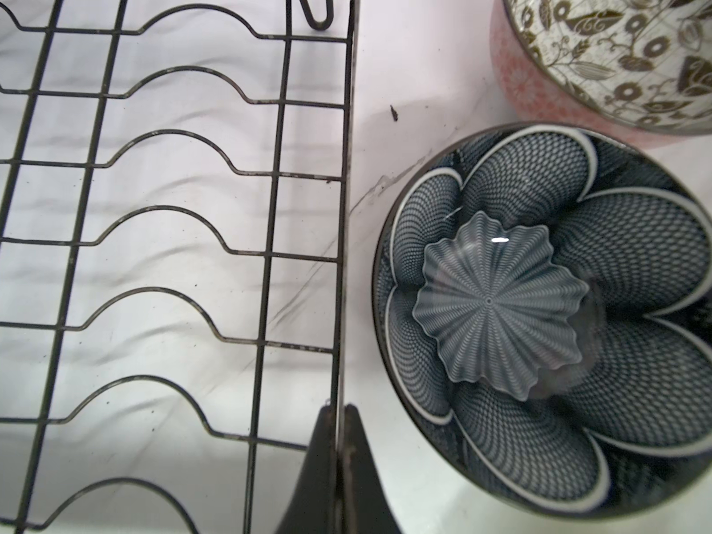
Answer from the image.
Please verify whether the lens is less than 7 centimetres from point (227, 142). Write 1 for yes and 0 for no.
0
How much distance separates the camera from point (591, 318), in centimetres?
13 centimetres
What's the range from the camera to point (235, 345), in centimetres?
15 centimetres
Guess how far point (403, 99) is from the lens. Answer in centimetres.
17 centimetres
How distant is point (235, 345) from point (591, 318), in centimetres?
16 centimetres
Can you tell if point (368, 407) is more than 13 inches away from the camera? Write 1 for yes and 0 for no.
0
